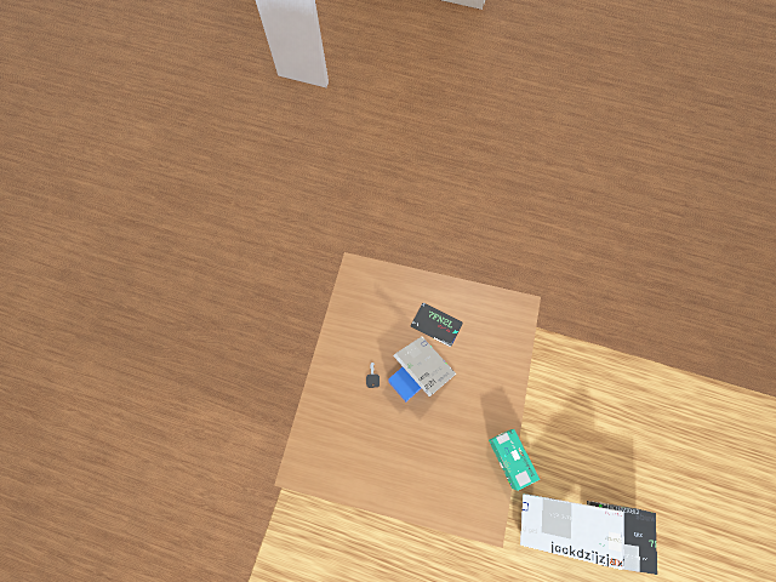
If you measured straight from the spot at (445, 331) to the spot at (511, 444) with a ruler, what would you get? 23 cm
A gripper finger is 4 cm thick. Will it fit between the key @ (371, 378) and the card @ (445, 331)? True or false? true
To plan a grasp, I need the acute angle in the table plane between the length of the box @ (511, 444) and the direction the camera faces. 23°
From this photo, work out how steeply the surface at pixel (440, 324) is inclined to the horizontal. 0°
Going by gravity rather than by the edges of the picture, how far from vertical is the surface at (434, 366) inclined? 49°
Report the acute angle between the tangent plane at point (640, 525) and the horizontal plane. 0°
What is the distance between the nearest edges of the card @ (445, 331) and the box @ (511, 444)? 17 cm
